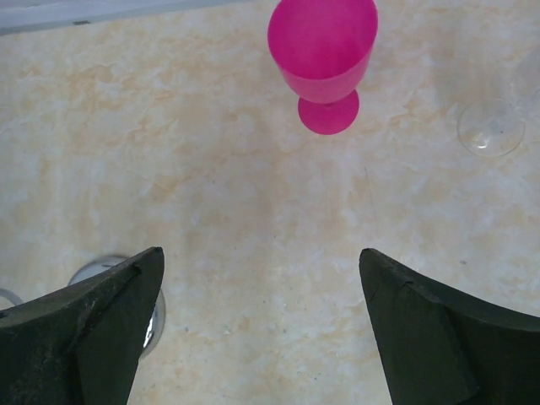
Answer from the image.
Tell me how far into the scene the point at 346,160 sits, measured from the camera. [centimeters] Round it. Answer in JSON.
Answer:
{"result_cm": 40}
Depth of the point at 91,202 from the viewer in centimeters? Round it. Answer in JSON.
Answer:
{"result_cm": 47}
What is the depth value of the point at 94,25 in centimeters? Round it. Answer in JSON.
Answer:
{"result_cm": 48}
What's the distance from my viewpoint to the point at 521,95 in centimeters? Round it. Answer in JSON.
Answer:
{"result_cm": 37}
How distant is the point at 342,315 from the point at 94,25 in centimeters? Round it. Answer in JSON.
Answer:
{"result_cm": 53}
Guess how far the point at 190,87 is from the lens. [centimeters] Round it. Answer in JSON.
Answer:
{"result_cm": 45}
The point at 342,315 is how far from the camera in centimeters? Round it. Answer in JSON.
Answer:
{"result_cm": 39}
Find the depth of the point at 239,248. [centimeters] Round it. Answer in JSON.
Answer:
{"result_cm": 42}
